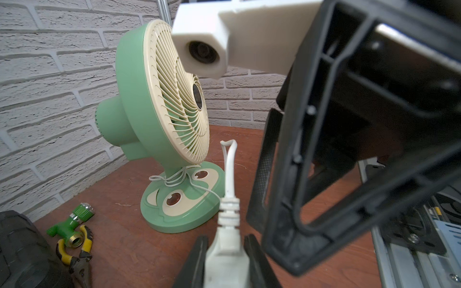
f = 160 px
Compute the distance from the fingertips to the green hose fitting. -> 440 millimeters
